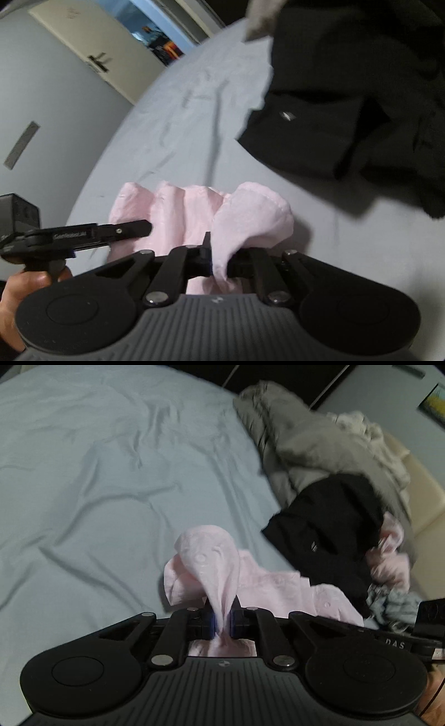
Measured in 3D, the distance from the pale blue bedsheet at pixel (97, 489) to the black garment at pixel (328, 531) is 339 millimetres.
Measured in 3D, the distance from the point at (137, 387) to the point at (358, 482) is 601 millimetres.
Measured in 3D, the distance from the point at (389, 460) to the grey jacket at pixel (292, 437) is 673 millimetres.
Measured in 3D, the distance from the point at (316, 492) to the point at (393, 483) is 675 millimetres.
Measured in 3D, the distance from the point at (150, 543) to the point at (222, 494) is 147 millimetres.
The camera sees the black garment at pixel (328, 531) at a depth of 314 millimetres.
